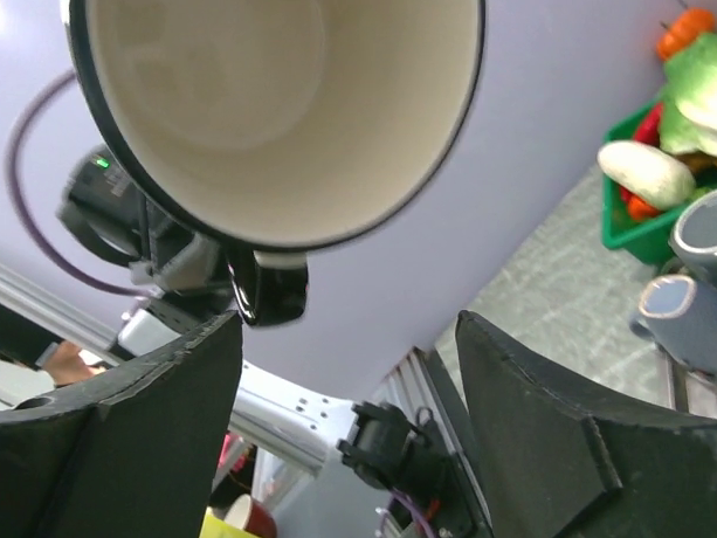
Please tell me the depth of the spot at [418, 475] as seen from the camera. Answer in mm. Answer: 564 millimetres
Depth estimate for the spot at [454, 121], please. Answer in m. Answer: 0.132 metres
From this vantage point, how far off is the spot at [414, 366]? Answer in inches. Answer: 32.6 inches
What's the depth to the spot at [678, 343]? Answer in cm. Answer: 37.0 centimetres
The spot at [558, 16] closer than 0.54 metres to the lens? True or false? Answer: False
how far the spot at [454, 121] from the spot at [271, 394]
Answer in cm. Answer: 49.3 centimetres
